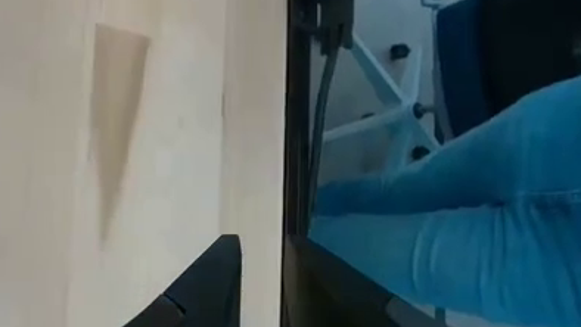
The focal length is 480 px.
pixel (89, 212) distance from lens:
23.3 centimeters
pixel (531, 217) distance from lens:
73.4 centimeters
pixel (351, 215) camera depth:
100.5 centimeters
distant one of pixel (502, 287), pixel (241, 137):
pixel (502, 287)
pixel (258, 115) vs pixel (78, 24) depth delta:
7.6 centimeters
